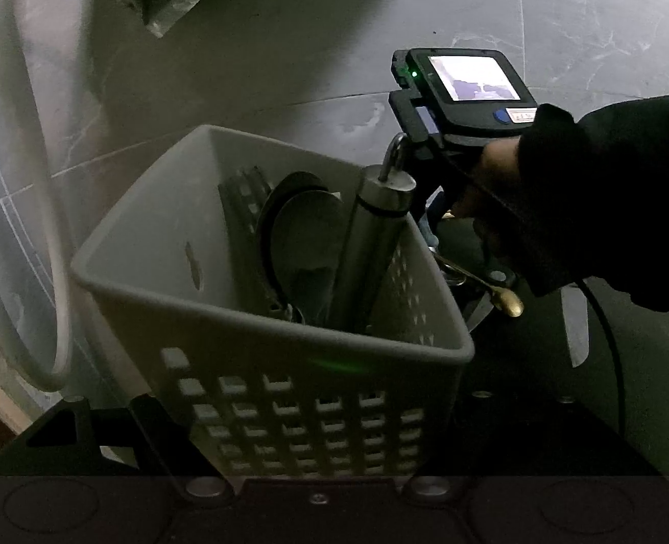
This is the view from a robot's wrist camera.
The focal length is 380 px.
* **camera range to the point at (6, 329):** 17.4 centimeters
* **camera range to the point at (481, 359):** 23.9 centimeters
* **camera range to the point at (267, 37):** 28.3 centimeters
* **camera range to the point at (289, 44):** 29.1 centimeters
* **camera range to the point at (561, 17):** 31.2 centimeters
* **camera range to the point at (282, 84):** 31.1 centimeters
